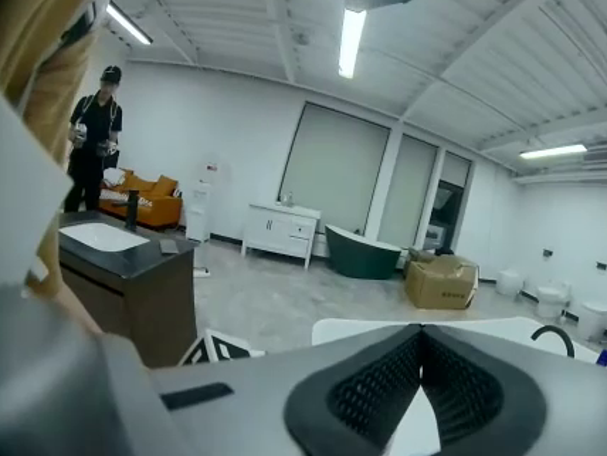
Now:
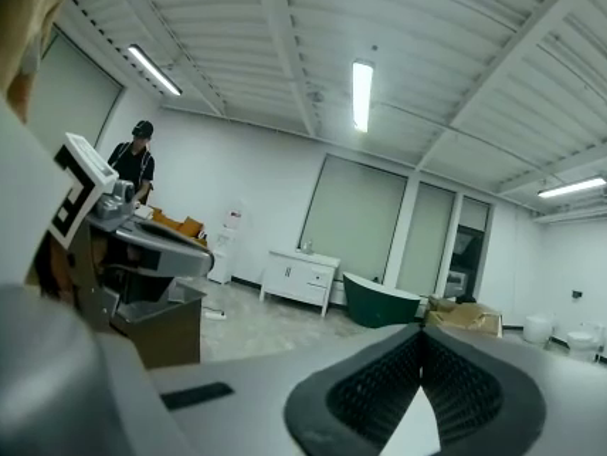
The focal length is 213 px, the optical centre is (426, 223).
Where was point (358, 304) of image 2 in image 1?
[340, 256]
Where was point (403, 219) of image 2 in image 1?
[385, 171]
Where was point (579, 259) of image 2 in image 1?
[552, 220]
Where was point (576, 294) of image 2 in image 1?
[547, 253]
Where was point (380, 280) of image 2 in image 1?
[362, 232]
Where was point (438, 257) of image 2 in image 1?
[419, 211]
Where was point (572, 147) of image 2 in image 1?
[558, 111]
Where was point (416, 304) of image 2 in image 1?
[396, 255]
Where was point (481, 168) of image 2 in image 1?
[466, 123]
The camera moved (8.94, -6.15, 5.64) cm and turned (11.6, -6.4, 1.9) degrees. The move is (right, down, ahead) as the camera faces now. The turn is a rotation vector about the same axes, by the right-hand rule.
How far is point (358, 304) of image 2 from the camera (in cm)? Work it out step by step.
In image 1: (340, 256)
Lens distortion: small
Without the rotation = (340, 256) rotated by (-11.6, 6.4, -1.9) degrees = (365, 303)
Disparity in x = 365 - 358 = 7 px, too small to triangulate
Depth by eye ≈ 284.7 cm
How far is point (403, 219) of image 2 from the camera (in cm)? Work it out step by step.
In image 1: (385, 171)
Lens distortion: small
Without the rotation = (385, 171) rotated by (-11.6, 6.4, -1.9) degrees = (409, 217)
Disparity in x = 409 - 403 = 6 px, too small to triangulate
Depth by eye ≈ 373.8 cm
